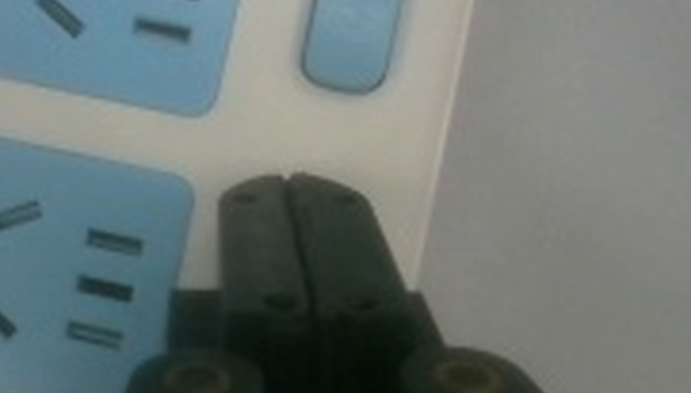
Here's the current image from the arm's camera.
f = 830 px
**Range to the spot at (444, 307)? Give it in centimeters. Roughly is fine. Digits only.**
14

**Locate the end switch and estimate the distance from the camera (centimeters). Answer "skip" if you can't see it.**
(353, 20), 11 cm

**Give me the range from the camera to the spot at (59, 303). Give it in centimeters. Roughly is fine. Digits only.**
11

